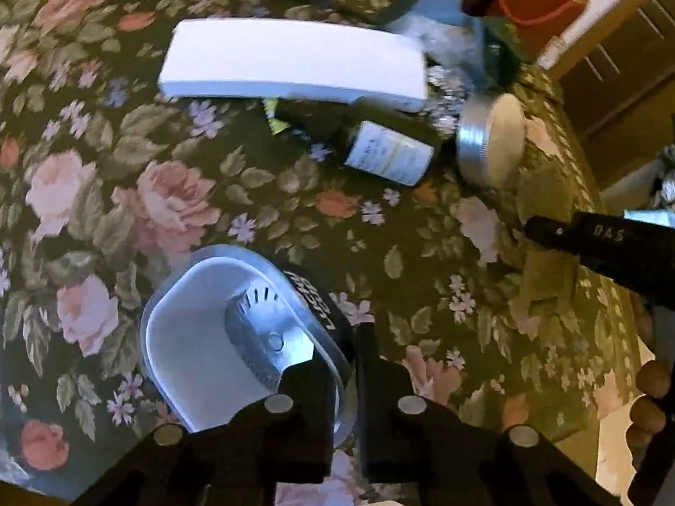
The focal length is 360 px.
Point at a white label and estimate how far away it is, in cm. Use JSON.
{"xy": [380, 151], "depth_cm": 17.9}
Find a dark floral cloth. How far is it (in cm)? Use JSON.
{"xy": [46, 188], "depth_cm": 13.2}
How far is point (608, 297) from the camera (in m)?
0.268
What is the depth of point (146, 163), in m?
0.159
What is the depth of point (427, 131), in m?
0.186
